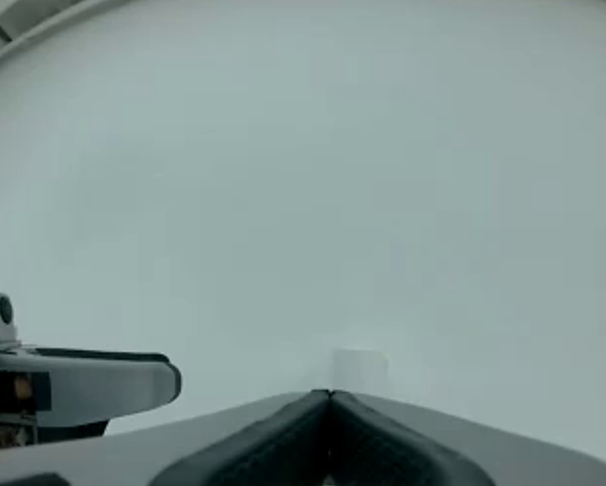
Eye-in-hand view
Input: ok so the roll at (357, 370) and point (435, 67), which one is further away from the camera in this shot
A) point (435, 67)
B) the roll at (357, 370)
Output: A
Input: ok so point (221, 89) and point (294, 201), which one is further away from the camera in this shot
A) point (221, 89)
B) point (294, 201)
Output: A
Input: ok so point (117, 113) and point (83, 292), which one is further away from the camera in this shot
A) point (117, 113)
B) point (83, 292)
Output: A
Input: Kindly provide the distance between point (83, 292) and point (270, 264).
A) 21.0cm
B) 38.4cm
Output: B
